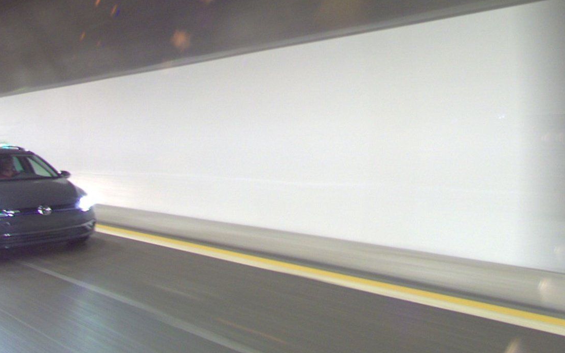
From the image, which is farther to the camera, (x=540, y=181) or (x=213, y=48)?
(x=213, y=48)

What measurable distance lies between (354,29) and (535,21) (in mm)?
2540

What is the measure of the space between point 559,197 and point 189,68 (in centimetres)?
708

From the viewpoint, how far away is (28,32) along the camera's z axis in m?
13.6

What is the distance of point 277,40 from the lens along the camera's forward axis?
8406mm

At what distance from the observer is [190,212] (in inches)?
408

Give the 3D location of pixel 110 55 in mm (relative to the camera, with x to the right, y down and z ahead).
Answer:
(-3919, -2714, 11832)

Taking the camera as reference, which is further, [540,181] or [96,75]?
[96,75]

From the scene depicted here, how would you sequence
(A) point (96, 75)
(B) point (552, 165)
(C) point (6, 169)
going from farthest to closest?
(A) point (96, 75)
(C) point (6, 169)
(B) point (552, 165)

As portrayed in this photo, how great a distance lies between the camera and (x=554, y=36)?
18.2ft

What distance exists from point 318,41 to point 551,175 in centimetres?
386

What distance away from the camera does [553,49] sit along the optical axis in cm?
560

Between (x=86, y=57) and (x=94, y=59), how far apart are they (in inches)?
12.5

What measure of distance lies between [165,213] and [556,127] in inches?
304

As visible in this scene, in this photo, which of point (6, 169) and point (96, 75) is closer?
point (6, 169)

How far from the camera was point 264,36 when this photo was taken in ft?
28.0

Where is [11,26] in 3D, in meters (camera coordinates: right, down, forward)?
(-7.31, -3.97, 14.05)

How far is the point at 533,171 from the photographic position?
5944mm

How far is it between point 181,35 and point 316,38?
3.27 metres

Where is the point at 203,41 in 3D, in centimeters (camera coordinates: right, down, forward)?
(-147, -248, 960)

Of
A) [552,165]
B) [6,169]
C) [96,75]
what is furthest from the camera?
[96,75]

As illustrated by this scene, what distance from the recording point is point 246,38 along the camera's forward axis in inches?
347

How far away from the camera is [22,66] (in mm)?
15157
